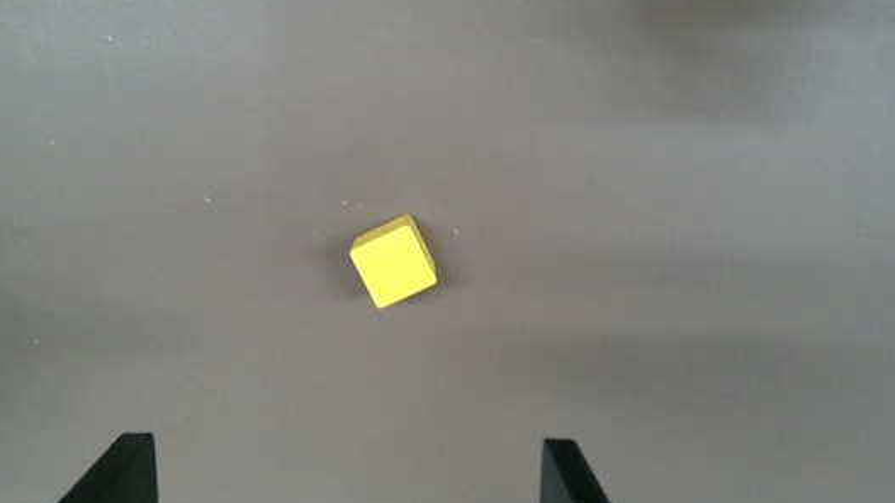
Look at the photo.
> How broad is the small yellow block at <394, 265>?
roughly 0.055 m
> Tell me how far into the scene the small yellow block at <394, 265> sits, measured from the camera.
roughly 0.480 m
